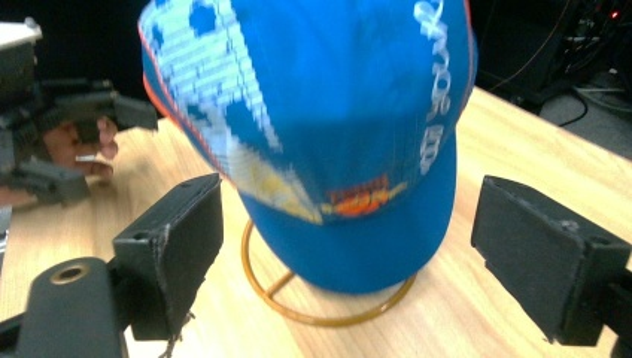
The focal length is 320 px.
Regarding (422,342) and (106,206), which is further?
(106,206)

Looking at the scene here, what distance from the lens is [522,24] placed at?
4.006 ft

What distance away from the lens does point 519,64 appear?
133.5 cm

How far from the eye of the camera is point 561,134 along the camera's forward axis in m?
0.392

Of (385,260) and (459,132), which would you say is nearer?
(385,260)

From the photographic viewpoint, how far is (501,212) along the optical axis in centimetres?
8.4

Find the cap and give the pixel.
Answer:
(336,134)

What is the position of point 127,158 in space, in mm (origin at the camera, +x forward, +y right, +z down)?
(399, -232, -26)

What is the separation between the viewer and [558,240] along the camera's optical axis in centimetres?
6.6

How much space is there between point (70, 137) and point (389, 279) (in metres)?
0.319

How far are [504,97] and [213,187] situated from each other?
172.2 cm

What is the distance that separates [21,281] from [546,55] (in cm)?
162.8

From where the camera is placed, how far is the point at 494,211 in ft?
0.285

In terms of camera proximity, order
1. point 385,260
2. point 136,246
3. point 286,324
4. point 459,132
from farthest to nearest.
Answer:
point 459,132 > point 286,324 > point 385,260 > point 136,246

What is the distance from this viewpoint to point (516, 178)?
13.52 inches

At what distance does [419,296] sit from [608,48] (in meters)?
1.894

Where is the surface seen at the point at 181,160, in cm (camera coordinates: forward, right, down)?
(39.2, -16.2, -2.4)

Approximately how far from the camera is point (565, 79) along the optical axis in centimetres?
147.8
